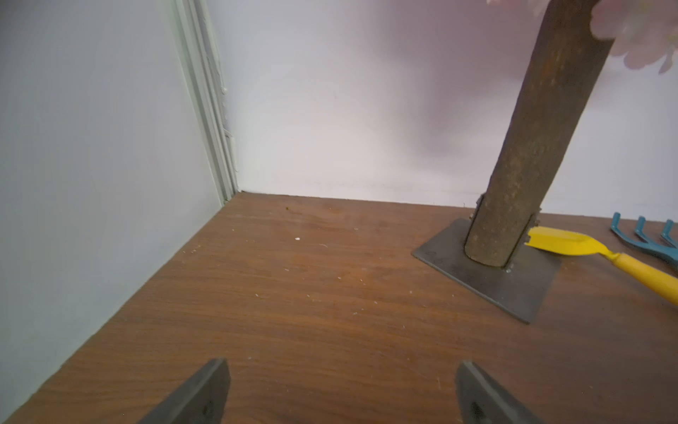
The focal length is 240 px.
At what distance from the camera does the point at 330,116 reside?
0.46 m

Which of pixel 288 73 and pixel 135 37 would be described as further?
pixel 288 73

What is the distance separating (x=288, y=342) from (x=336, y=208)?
28.5cm

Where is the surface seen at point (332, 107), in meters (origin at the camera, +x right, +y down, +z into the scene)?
(-0.012, -0.203, 0.448)

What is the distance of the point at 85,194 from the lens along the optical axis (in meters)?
0.26

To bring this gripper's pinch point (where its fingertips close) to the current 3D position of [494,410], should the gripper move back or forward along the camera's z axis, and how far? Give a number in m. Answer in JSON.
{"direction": "back", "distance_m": 0.028}

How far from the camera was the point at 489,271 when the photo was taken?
1.059 feet

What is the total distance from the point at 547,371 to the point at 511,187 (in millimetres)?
177

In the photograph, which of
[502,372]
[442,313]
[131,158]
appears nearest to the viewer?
[502,372]

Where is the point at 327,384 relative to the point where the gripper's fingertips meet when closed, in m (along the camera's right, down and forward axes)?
(-0.010, 0.082, 0.112)

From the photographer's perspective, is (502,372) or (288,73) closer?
(502,372)

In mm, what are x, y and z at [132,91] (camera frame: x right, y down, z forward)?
(-262, -156, 301)

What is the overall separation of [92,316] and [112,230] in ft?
0.31

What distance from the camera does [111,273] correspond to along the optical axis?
11.39 inches

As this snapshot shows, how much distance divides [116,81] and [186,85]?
0.360 ft

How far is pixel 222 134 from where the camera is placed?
0.46 m

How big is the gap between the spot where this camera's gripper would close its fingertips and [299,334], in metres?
0.17

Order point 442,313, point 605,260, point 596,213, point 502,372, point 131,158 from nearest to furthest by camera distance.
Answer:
point 502,372
point 442,313
point 131,158
point 605,260
point 596,213

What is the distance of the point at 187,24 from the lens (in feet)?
1.20

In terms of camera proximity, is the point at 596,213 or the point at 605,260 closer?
the point at 605,260

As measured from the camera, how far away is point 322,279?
315 mm

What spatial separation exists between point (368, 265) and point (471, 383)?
26.1 cm

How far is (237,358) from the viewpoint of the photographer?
0.741ft

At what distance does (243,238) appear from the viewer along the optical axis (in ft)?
1.30

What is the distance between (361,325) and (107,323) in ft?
0.93

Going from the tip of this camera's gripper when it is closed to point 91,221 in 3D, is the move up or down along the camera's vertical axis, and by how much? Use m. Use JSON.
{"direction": "up", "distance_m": 0.052}

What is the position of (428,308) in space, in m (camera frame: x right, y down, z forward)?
(0.105, 0.094, 0.277)
